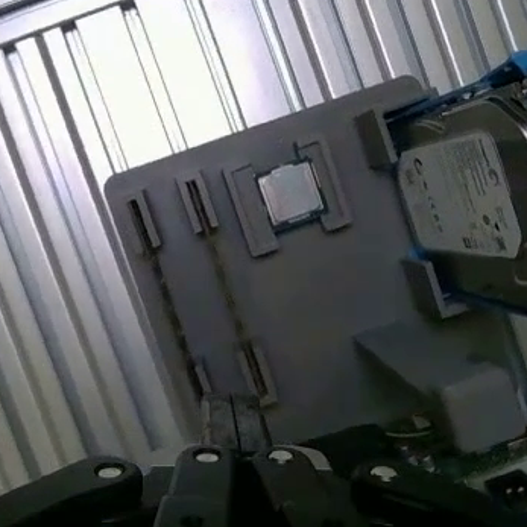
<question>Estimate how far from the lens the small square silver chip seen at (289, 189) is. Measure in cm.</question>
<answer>35.9 cm</answer>
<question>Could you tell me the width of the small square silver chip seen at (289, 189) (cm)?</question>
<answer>3.3 cm</answer>
